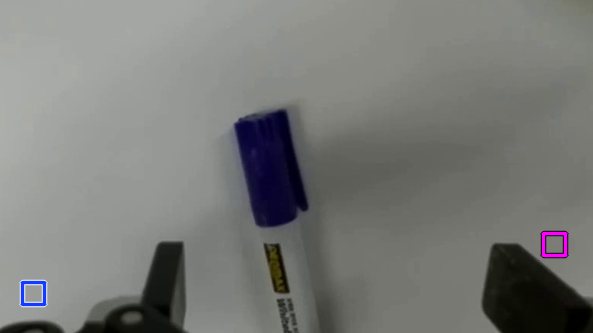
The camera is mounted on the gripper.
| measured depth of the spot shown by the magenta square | 8.8 inches |
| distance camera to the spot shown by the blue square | 8.1 inches |
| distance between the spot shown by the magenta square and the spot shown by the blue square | 7.8 inches |
